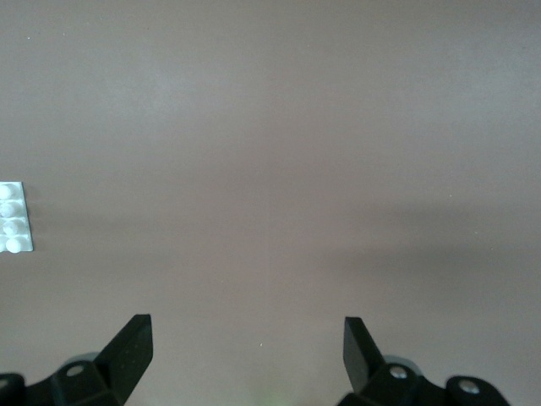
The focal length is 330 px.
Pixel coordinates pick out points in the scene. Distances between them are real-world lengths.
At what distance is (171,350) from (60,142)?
42.8cm

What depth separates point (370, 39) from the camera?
0.493m

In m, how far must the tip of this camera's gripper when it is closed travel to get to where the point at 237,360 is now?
0.522

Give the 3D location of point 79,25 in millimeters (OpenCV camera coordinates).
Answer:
(-306, -283, 513)

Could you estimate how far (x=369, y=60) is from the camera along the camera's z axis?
500 mm

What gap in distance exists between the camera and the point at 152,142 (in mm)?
545

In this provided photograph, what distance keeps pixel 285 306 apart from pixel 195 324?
0.567 ft

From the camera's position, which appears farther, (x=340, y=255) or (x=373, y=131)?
(x=340, y=255)

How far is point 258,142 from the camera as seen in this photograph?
1.755ft

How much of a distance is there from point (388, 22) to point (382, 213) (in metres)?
0.295

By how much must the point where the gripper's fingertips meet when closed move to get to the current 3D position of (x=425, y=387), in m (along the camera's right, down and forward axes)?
(0.060, -0.001, -0.060)

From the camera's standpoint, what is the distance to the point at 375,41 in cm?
49.4

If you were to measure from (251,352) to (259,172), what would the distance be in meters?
0.342

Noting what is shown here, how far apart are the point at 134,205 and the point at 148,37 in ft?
0.903

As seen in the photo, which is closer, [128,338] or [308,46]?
[128,338]

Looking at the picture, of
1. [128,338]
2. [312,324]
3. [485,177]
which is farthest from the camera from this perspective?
[312,324]

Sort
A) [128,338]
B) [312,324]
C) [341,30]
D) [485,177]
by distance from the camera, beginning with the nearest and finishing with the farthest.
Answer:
1. [128,338]
2. [341,30]
3. [485,177]
4. [312,324]

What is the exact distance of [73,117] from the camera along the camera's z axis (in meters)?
0.544

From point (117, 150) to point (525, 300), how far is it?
0.749 m

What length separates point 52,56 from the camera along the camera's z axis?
0.524 meters

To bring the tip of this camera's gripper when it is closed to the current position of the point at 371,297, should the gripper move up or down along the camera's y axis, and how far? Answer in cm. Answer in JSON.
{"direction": "down", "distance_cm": 10.6}

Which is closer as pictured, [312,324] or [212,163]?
[212,163]

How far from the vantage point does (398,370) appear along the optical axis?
10.5 centimetres

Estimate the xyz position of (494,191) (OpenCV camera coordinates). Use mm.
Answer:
(362, -21, 530)

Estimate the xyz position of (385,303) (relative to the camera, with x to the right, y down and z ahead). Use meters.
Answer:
(0.202, 0.176, 0.581)

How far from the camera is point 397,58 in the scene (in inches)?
19.57

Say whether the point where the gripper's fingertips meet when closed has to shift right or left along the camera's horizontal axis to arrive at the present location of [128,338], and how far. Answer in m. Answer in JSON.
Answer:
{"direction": "left", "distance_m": 0.048}
